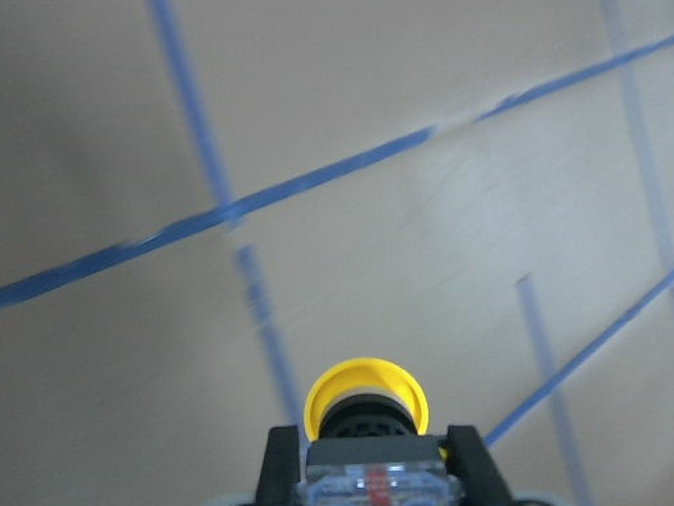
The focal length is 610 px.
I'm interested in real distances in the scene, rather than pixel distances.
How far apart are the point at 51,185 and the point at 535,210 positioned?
403 mm

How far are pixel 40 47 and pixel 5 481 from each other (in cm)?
21.4

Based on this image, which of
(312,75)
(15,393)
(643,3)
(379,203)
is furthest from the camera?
(643,3)

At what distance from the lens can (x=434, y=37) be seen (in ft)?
1.588

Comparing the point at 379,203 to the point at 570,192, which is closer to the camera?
the point at 379,203

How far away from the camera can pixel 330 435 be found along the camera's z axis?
170mm

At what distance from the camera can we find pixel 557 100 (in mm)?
580

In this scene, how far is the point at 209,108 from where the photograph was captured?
1.189ft

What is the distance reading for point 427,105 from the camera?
475 millimetres

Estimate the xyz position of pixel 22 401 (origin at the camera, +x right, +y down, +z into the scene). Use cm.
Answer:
(-15.2, 7.2, 29.3)

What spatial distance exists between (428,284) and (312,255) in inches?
4.29

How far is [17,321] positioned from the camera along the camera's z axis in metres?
0.293

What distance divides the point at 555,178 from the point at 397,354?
250mm

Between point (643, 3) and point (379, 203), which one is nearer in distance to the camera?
point (379, 203)

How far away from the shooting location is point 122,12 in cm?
33.4

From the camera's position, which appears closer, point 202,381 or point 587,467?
point 202,381

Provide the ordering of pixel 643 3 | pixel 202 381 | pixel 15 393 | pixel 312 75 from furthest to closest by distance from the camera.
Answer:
pixel 643 3 → pixel 312 75 → pixel 202 381 → pixel 15 393

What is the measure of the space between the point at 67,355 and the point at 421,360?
0.814 feet

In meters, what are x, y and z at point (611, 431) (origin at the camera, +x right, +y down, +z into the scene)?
(0.265, 0.173, 0.598)

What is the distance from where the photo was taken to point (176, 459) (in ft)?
1.105

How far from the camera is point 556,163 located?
22.56 inches

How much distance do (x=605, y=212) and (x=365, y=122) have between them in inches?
12.31

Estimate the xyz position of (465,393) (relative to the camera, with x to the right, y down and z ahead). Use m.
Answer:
(0.100, 0.110, 0.479)
